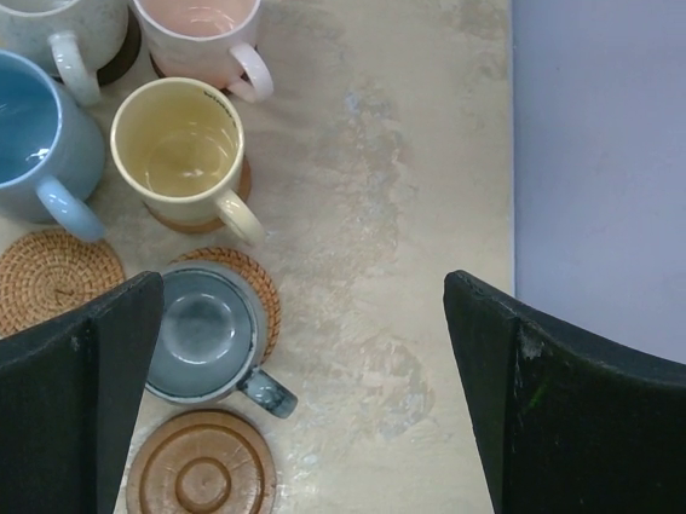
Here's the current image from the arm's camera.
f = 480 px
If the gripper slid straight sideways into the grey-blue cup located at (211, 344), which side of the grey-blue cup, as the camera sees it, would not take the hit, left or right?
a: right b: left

b

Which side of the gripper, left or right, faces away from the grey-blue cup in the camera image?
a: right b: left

a

